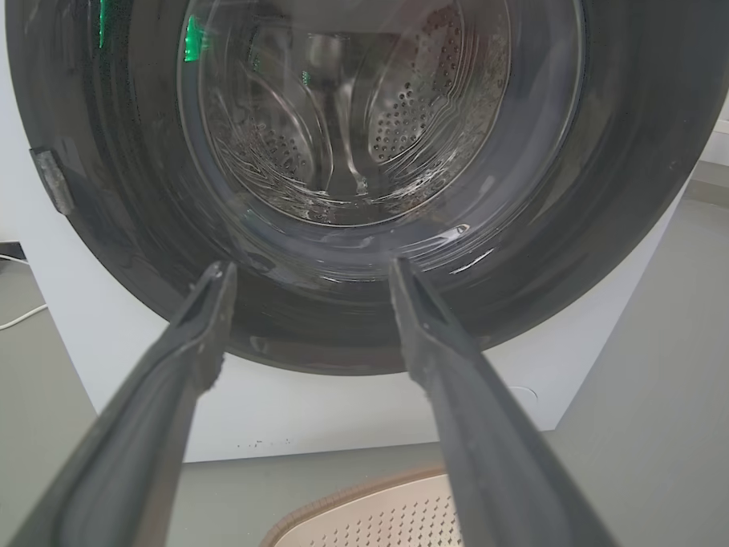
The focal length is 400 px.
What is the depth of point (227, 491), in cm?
51.4
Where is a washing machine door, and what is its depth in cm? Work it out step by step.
Position in the image: (620, 211)
Opposite edges: (38, 172), (690, 172)
Size in the image = 690 - 38 = 652 px
Physical size ≈ 48.1 cm
Depth = focal length * physical size / size in the image = 400 * 48.1 / 652 = 29.5 cm
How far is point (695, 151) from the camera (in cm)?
28.7
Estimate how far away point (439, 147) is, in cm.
38.4
